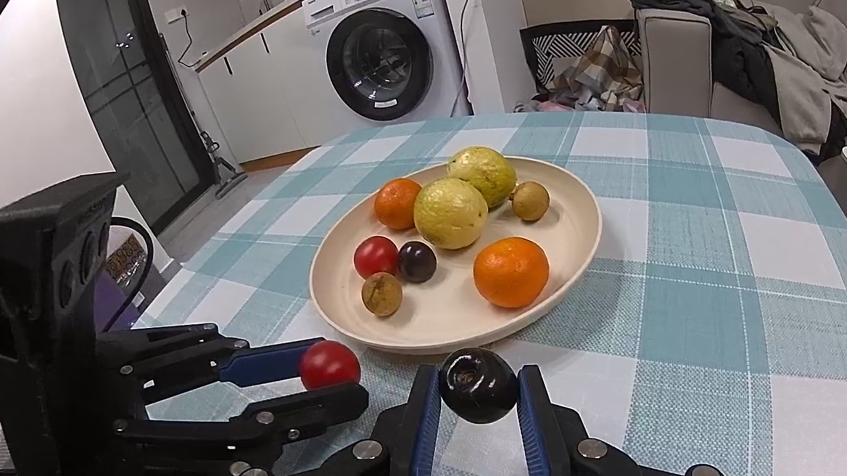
Confirm or deny: the dark purple fruit at column 479, row 394 is wider than 1.7 inches. (yes/no)
No.
Compute the depth of the dark purple fruit at column 479, row 394 in camera coordinates. (Unit: inches) Leave out the unit.
4.6
Which one's nearer, the washing machine at column 379, row 63 or the tomato at column 330, row 364?
tomato
